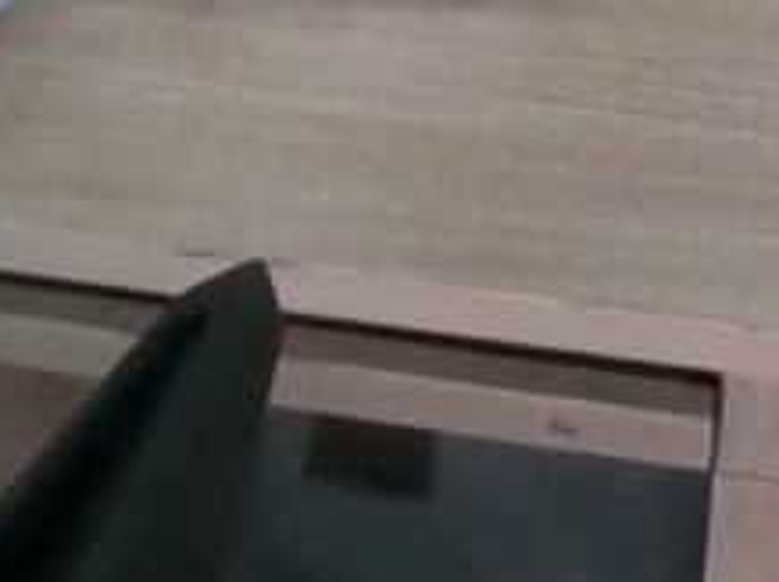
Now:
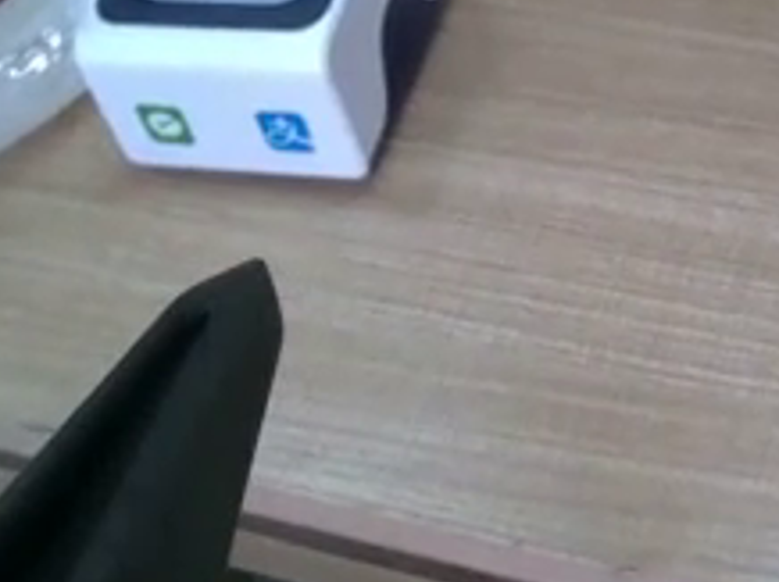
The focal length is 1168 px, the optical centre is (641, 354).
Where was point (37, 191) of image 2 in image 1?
[116, 4]
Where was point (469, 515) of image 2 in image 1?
[694, 306]
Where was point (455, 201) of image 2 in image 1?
out of view
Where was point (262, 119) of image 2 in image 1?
out of view
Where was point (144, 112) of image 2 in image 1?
out of view
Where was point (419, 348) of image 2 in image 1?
[598, 146]
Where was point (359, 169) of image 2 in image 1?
out of view
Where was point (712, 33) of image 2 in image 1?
out of view
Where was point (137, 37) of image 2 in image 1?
out of view
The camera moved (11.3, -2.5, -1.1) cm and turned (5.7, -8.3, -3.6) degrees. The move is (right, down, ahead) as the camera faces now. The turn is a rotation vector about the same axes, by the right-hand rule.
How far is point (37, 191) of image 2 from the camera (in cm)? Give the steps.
Same point in image 1: (116, 4)
Lens distortion: small
Corrected for the turn = (116, 4) rotated by (-5.7, 8.3, 3.6) degrees = (336, 117)
Shift in x = 336 - 37 = 299 px
Pixels from centre = 336 - 641 = -305 px
Depth = (focal length * move right - pixels from centre * move ahead) / shift = (1168 * 11.3 - (-305) * (-1.1)) / 299 = (13198.4 - 335.5) / 299 = 12862.9 / 299 = 43.0 cm
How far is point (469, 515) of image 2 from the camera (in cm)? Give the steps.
Same point in image 1: (694, 306)
Lens distortion: small
Corrected for the turn = (694, 306) rotated by (-5.7, 8.3, 3.6) degrees = (865, 431)
Shift in x = 865 - 469 = 396 px
Pixels from centre = 865 - 641 = 224 px
Depth = (focal length * move right - pixels from centre * move ahead) / shift = (1168 * 11.3 - 224 * (-1.1)) / 396 = (13198.4 - (-246.4)) / 396 = 13444.8 / 396 = 34.0 cm
